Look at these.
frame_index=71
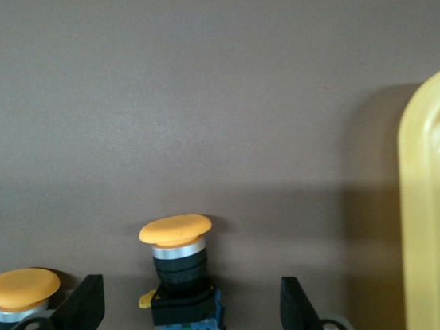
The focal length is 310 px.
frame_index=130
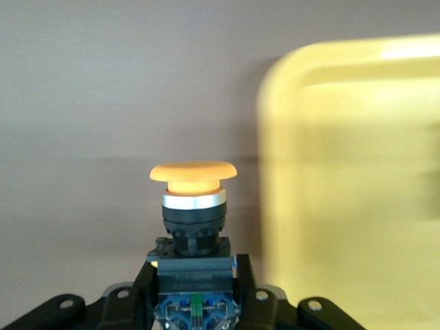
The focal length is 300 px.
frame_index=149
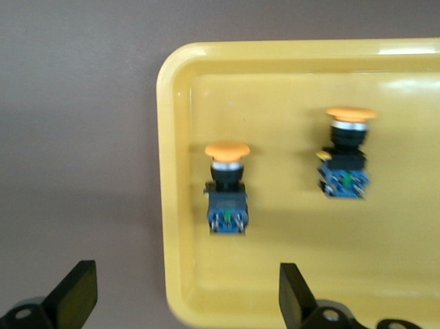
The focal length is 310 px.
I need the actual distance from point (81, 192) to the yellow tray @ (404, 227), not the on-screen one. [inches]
12.6 inches.
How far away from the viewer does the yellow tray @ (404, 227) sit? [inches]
12.1 inches.
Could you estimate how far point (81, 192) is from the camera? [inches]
12.3 inches.
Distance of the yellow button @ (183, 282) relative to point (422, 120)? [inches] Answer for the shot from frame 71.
5.7 inches.
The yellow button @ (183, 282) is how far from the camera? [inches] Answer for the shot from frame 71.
6.4 inches.
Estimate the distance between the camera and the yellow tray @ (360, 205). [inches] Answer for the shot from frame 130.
9.2 inches.
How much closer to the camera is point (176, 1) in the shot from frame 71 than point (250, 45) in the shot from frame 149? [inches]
2.4 inches.
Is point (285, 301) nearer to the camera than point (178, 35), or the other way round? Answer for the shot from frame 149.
Point (285, 301).
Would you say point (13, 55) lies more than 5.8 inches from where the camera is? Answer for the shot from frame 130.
Yes.
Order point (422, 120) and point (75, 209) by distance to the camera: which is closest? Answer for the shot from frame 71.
Point (422, 120).
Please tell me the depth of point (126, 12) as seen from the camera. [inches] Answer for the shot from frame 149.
10.8 inches.
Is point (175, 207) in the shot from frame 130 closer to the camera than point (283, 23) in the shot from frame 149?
Yes.
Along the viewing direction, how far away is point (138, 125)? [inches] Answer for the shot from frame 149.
11.7 inches.
